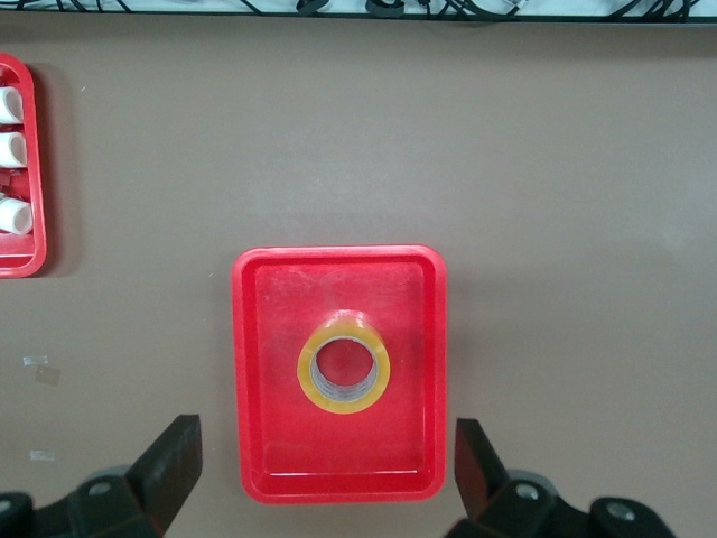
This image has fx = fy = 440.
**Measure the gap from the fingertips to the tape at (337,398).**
382 millimetres

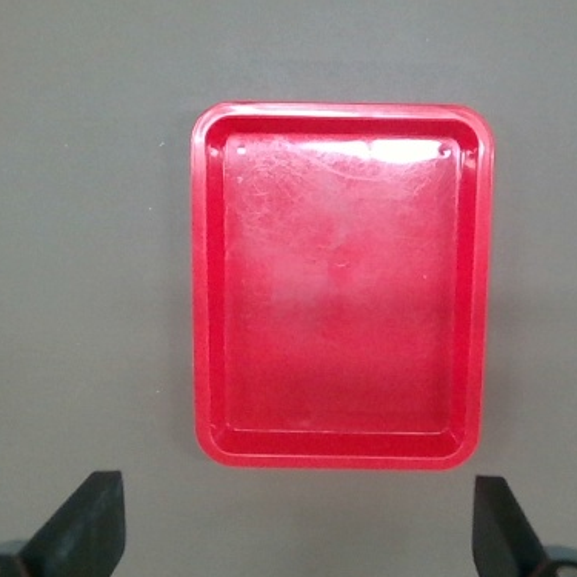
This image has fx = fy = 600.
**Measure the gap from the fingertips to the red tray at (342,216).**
407 millimetres

